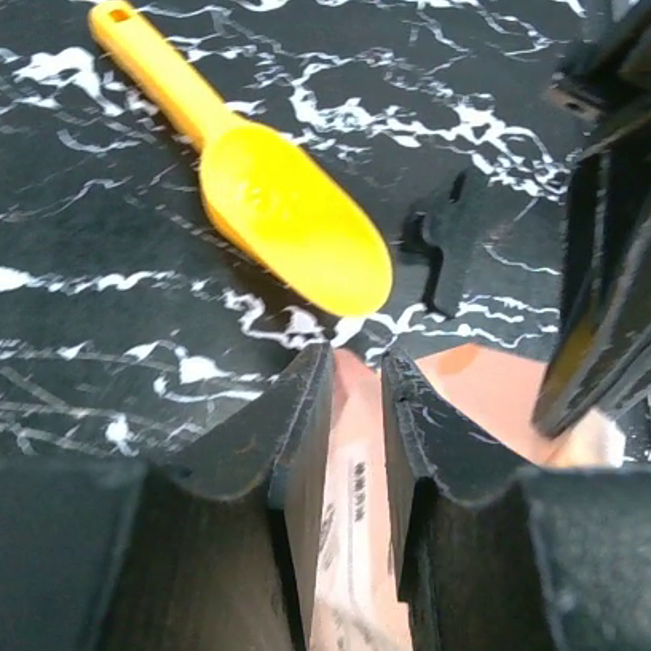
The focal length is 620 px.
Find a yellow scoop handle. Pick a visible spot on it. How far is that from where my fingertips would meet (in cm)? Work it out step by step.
Where the fingertips would meet: pixel (354, 362), depth ≈ 14.9 cm
Yellow scoop handle: pixel (185, 96), depth ≈ 32.5 cm
Forward = object depth - fingertip depth = 32.5 - 14.9 = 17.6 cm
Right of the fingertips ≈ -9.1 cm
Down from the fingertips ≈ -11.6 cm
Straight-line distance = sqrt(forward^2 + right^2 + down^2) = sqrt(17.6^2 + (-9.1)^2 + (-11.6)^2) = 23.0 cm
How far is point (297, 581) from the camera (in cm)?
7.6
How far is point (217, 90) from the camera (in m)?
0.374
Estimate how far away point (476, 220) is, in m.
0.392
